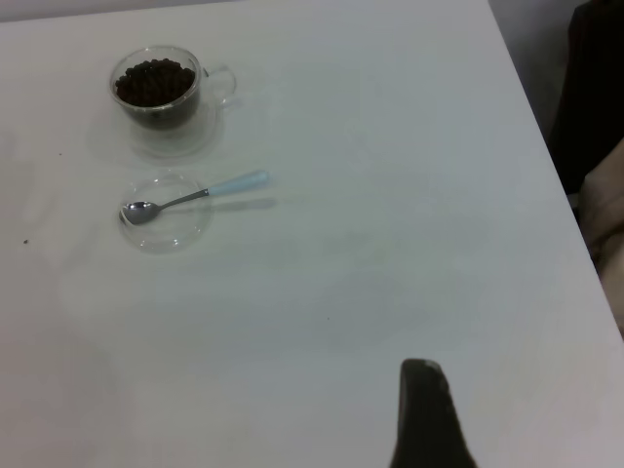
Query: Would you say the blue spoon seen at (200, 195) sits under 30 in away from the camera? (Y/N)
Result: Y.
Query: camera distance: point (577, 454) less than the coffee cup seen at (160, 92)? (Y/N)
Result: Y.
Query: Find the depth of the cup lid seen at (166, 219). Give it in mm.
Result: Looks like 569 mm.
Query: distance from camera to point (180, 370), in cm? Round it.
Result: Around 49 cm.
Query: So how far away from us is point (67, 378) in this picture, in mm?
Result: Roughly 491 mm.
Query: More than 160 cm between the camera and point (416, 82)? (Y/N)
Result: N.
